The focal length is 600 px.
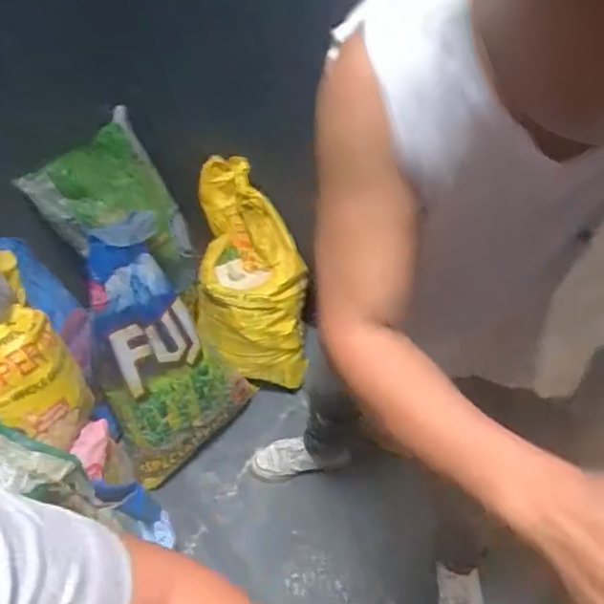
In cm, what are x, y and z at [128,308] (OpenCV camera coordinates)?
(-39.4, 1.4, 135.7)

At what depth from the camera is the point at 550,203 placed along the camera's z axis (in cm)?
49.4

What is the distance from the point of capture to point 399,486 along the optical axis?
1376mm

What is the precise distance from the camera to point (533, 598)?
4.064 feet

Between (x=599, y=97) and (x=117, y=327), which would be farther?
(x=117, y=327)

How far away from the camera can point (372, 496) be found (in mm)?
1400

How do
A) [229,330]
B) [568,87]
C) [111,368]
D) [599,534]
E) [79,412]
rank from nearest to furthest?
[599,534] < [568,87] < [79,412] < [111,368] < [229,330]

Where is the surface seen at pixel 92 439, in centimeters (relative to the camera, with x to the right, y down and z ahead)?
(-44.6, 29.1, 126.7)

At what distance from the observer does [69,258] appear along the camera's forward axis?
5.025ft

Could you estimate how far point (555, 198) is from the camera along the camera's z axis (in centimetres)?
49.1

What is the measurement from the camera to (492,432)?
43.9 centimetres

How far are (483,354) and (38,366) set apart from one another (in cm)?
85.7

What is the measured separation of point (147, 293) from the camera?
4.393 ft

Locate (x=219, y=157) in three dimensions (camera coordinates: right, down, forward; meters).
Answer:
(-0.204, -0.358, 1.475)

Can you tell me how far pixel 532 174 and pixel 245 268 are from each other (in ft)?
3.759

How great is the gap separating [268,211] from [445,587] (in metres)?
0.983

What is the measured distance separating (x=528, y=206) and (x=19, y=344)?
3.257ft

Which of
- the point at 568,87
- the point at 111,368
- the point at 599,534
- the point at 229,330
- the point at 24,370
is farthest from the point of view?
the point at 229,330

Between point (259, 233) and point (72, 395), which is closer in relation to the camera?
point (72, 395)

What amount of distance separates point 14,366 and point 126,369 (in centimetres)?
28.8

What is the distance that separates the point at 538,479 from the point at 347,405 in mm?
933

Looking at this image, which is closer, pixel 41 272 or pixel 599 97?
pixel 599 97

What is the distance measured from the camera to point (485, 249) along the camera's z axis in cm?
52.2
